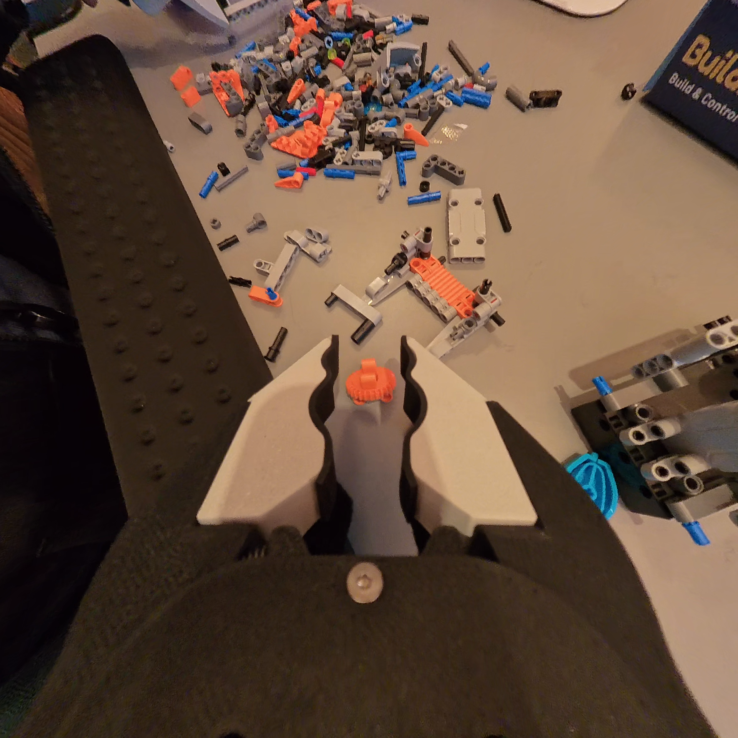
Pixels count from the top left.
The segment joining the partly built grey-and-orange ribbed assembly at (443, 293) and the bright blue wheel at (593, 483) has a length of 13.3cm.
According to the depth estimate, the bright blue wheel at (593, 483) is 16.0cm from the camera.
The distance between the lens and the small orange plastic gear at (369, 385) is 17.0cm.
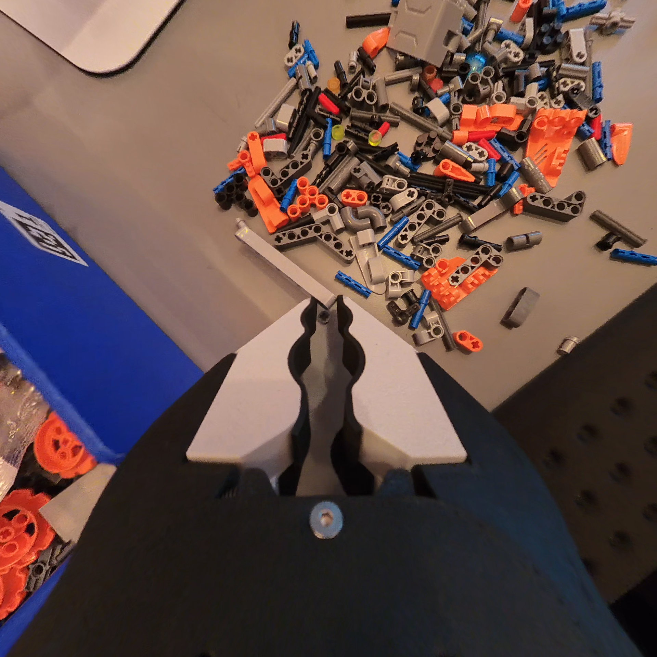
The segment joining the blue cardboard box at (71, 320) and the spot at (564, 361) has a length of 23.4cm.
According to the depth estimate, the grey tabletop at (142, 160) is 18.2cm from the camera.
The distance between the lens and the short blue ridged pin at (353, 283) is 16.5cm.
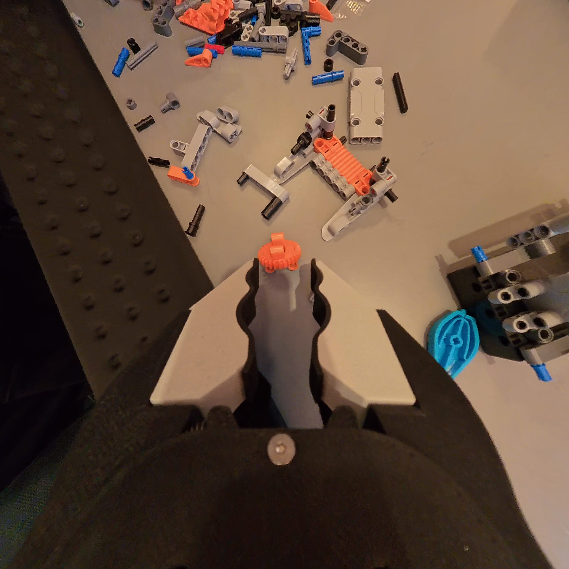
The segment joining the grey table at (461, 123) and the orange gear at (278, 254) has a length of 16.7cm.
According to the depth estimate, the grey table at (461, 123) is 17.5cm from the camera.
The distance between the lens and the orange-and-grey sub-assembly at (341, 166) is 17.2cm.
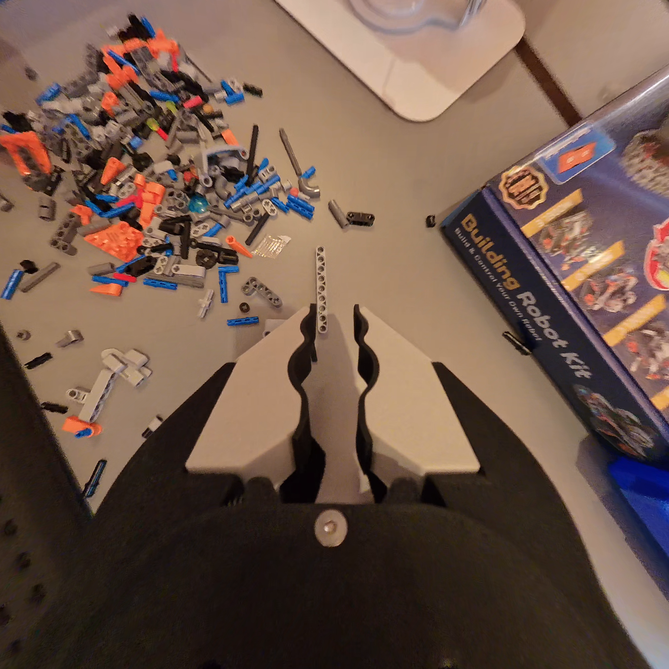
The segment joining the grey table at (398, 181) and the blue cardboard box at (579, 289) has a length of 16.0cm.
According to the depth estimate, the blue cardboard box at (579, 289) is 17.9cm from the camera.
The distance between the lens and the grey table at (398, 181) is 24.6cm.
